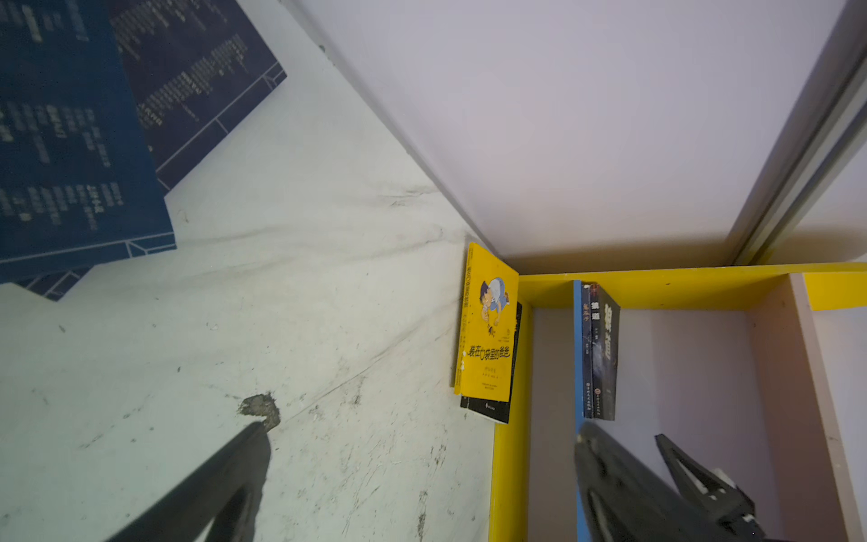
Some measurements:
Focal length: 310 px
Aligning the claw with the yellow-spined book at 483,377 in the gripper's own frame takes 89 millimeters to the right and 253 millimeters down.
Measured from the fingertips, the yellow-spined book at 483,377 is 384 millimeters away.
